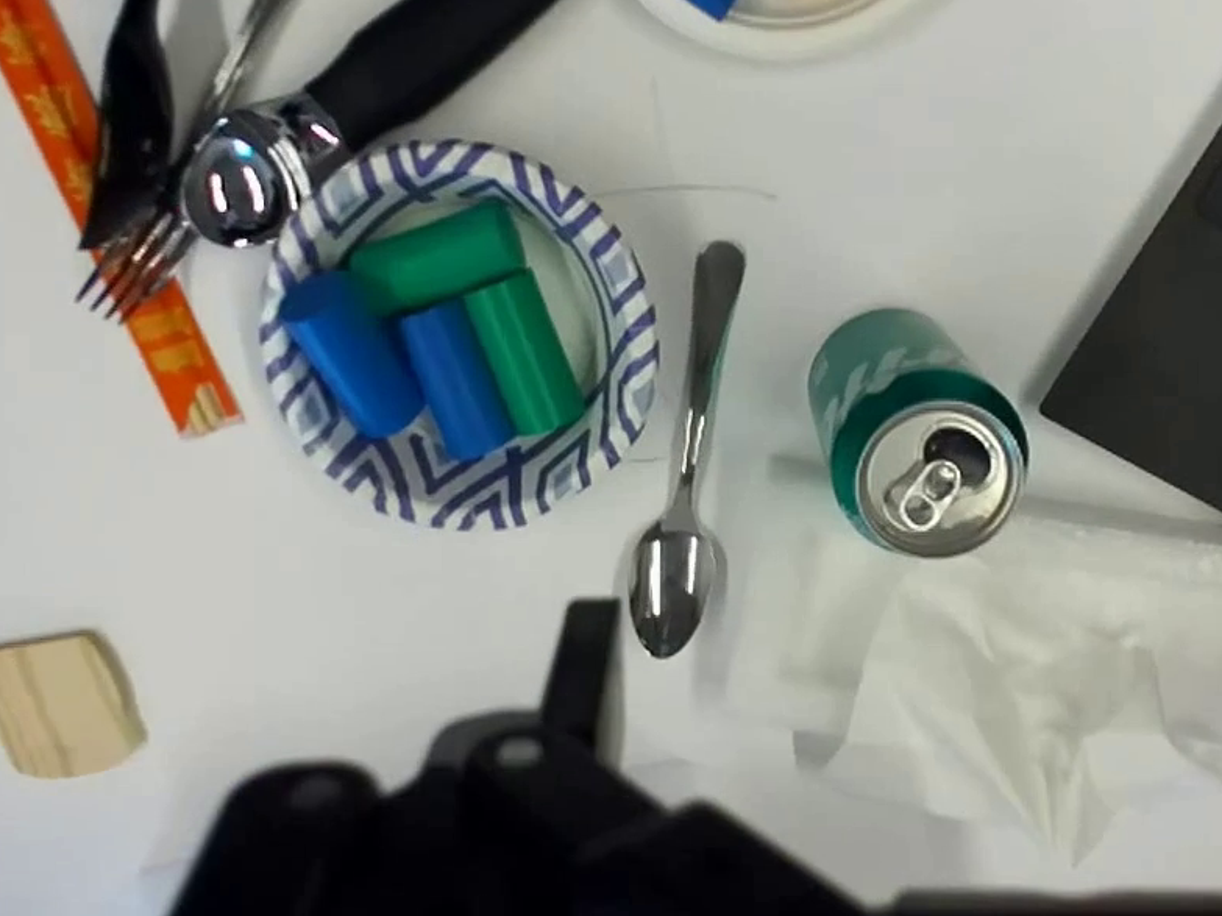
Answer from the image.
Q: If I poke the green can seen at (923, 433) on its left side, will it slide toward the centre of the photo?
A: no
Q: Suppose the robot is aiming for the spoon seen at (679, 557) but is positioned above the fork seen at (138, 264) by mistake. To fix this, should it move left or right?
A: right
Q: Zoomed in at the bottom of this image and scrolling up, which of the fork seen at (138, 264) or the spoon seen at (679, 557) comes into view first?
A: the spoon
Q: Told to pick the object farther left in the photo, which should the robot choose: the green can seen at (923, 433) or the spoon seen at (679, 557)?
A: the spoon
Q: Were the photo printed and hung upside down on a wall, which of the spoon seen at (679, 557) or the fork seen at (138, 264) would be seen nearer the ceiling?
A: the spoon
